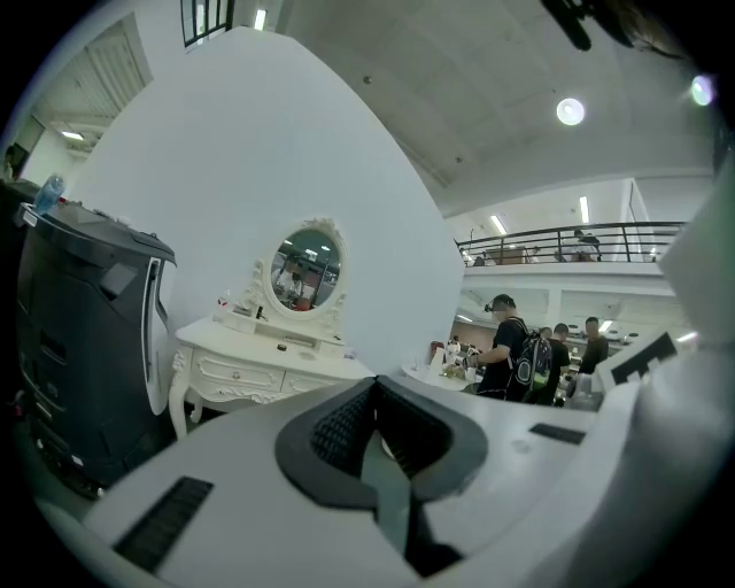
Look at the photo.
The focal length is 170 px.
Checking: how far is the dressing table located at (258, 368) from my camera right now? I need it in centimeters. Approx. 63.5 centimeters
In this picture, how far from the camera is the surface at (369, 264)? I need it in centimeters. Approx. 131.0 centimeters
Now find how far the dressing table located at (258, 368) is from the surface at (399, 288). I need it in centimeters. Approx. 116.6 centimeters
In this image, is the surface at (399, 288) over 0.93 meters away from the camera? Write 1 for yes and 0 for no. 1
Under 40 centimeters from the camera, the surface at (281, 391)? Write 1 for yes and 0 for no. 0
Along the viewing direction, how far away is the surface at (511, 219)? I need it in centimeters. Approx. 357.3 centimeters
